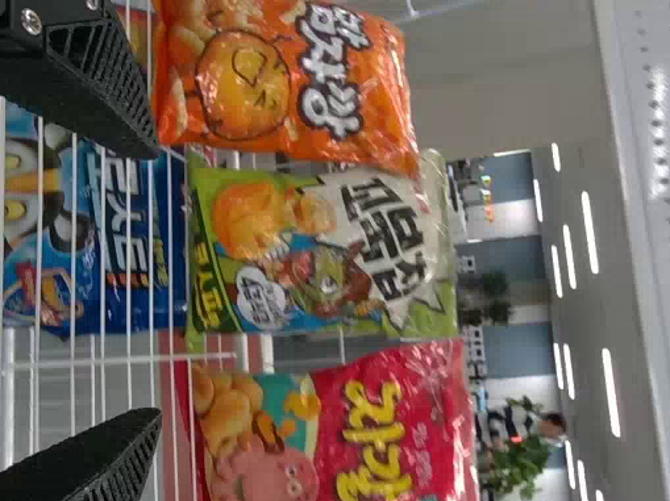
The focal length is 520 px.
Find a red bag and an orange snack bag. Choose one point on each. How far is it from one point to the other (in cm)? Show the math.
Red bag: pixel (348, 460), depth ~ 37.2 cm
Orange snack bag: pixel (266, 72), depth ~ 39.7 cm
Difference across the image ~ 29.7 cm
Depth difference = 39.7 - 37.2 = 2.5 cm
Total distance = sqrt(difference across the image**2 + depth difference**2) = sqrt(29.7**2 + 2.5**2) = 29.8 cm
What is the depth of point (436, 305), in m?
0.432
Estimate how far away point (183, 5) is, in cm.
38.7
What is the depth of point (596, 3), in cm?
43.0
